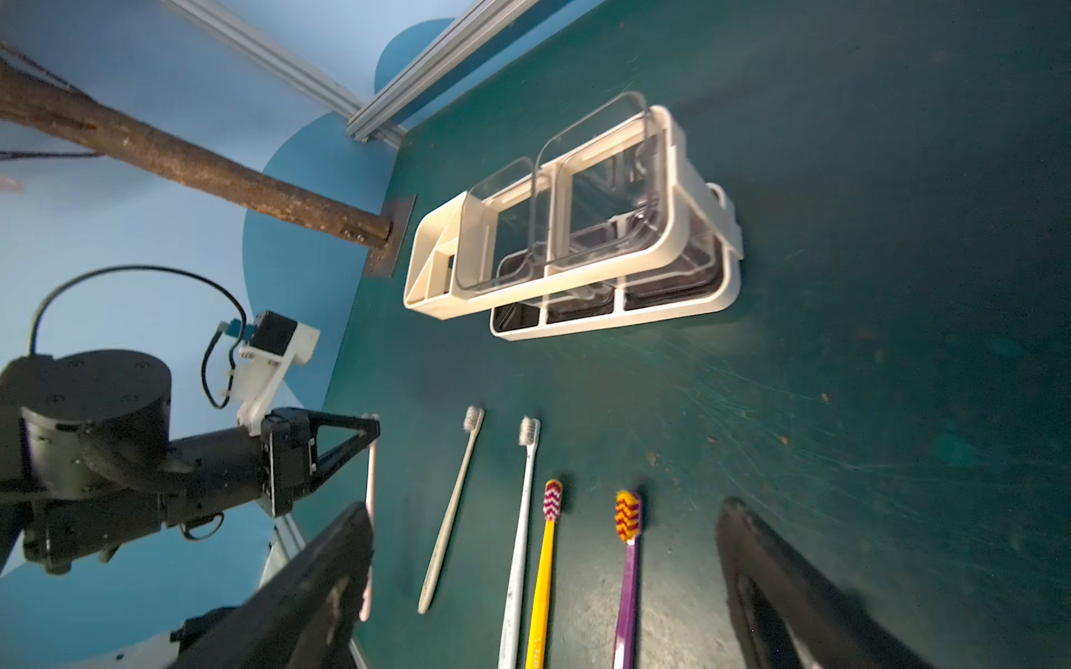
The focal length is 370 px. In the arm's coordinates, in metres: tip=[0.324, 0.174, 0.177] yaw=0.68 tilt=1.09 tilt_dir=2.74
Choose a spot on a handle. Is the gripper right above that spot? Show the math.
Handle: pixel (452, 507)
Going straight down, the gripper lands at: (743, 514)
Gap right in the picture ≈ -0.264 m
Gap up in the picture ≈ -0.001 m
Picture right, in the arm's axes = (cos(yaw), sin(yaw)) = (cos(0.68), sin(0.68)) = (0.778, 0.629)
Picture up, in the arm's axes = (-sin(yaw), cos(yaw)) = (-0.629, 0.778)
Move = gap right × picture right + gap up × picture up = -0.264 × (0.778, 0.629) + (-0.001) × (-0.629, 0.778) = (-0.205, -0.167) m
Goal = tip + move = (0.324, 0.174) + (-0.205, -0.167) = (0.119, 0.007) m
Length of the move = √((-0.205)² + (-0.167)²) = 0.264 m
Lined up (within 0.02 m)? 0.264 ≥ 0.02, so no
